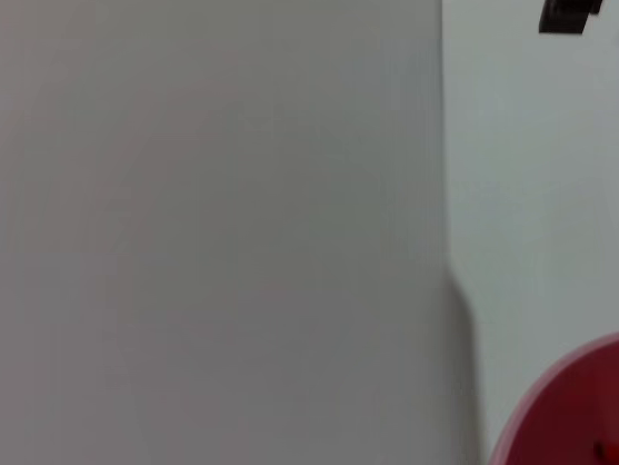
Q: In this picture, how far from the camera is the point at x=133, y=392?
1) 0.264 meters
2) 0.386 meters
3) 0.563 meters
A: 2)
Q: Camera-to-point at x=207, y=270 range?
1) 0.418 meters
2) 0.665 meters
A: 1)
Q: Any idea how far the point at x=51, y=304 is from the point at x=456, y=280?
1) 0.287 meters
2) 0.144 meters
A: 1)
